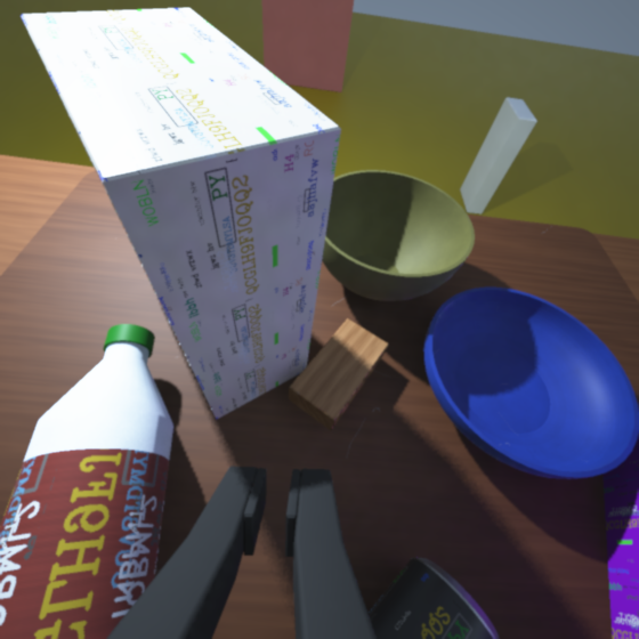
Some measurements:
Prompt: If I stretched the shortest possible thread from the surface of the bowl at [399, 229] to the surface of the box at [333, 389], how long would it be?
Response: 24 mm

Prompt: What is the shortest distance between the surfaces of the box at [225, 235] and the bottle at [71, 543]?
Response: 13 mm

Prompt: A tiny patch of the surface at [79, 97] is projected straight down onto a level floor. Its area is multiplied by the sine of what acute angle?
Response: 90 deg

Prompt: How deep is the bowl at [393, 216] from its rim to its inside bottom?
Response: 72 mm

